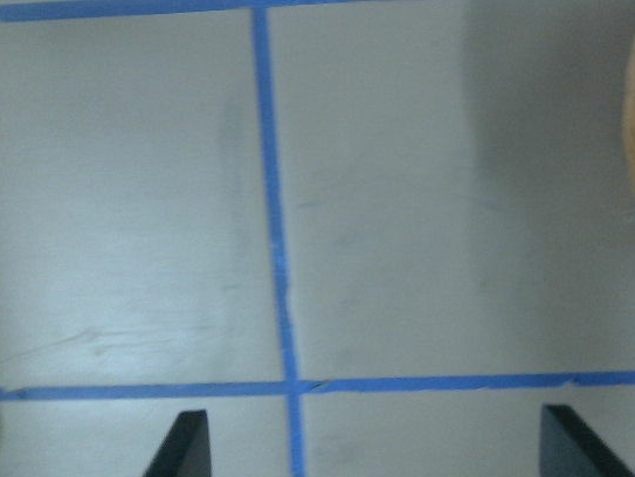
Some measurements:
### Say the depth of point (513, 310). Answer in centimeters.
33.1 cm.

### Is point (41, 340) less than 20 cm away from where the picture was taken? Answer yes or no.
No.

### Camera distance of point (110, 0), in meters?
0.302 m.

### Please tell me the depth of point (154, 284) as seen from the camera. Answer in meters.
0.340 m.

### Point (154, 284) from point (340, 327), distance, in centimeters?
11.8 cm.

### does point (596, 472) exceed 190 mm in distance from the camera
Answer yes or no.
No.

